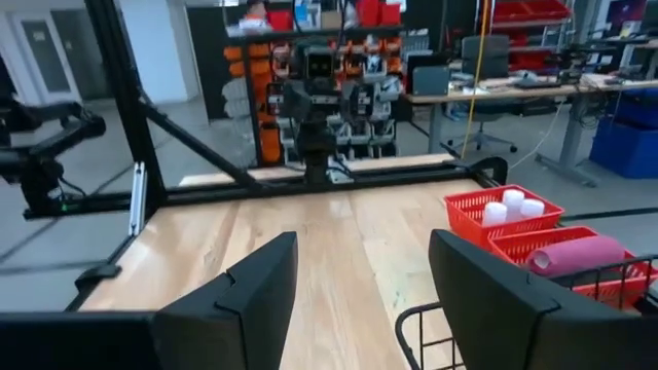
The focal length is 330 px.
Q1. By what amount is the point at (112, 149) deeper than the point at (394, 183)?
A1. ~3.21 meters

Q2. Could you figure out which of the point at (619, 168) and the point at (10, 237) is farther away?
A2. the point at (619, 168)

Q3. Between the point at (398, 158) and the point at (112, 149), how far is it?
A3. ~4.18 meters

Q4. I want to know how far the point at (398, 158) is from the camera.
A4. ~0.91 meters

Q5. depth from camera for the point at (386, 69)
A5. ~2.21 meters

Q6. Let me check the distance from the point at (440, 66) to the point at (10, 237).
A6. ~3.16 meters

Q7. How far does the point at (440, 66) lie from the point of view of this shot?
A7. ~2.17 meters

